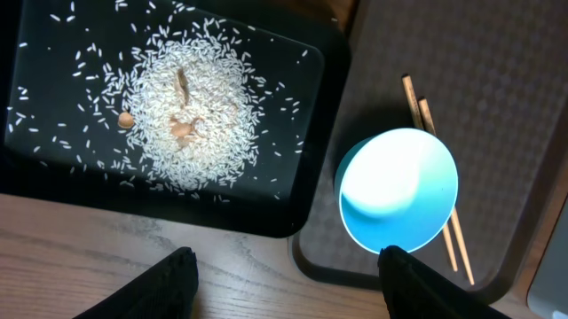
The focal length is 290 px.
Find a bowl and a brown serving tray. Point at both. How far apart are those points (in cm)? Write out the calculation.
Bowl: at (397, 171), depth ~ 30.5 cm
Brown serving tray: at (480, 51), depth ~ 30.8 cm
Gap in the image plane ~ 15.9 cm
Depth gap = 30.8 - 30.5 = 0.3 cm
Total distance = sqrt(gap in the image plane**2 + depth gap**2) = sqrt(15.9**2 + 0.3**2) = 15.9 cm
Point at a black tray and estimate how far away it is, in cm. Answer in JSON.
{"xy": [38, 69], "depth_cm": 23.2}
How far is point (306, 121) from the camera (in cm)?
28.3
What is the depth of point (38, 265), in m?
0.260
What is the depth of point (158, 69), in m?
0.246
